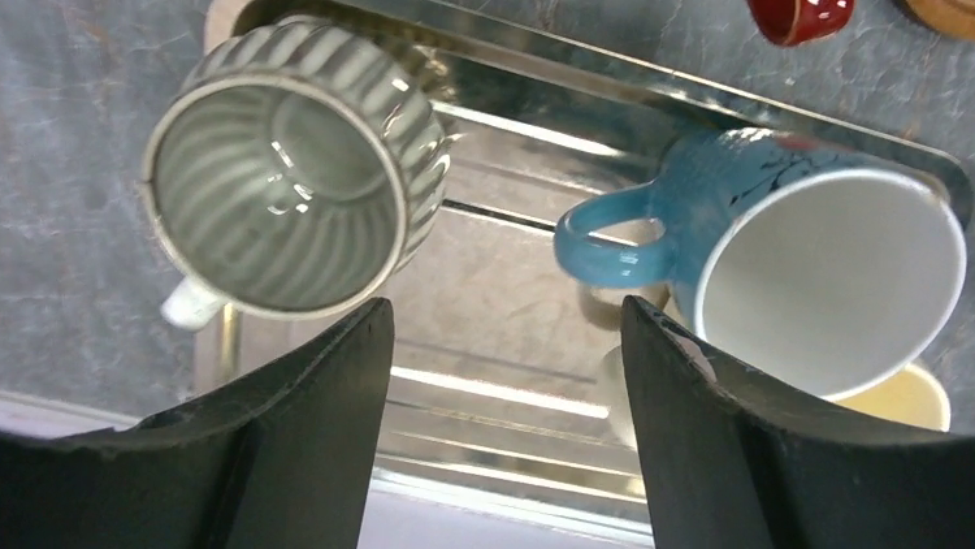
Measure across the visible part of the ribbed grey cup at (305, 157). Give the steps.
Real size ≈ 10.4 cm
Endpoints: (219, 296), (376, 45)
Size in the image = sqrt((376 - 219)^2 + (296 - 45)^2) = 296 px
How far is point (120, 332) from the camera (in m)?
0.296
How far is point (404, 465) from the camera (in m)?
0.347
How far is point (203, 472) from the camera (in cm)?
5.7
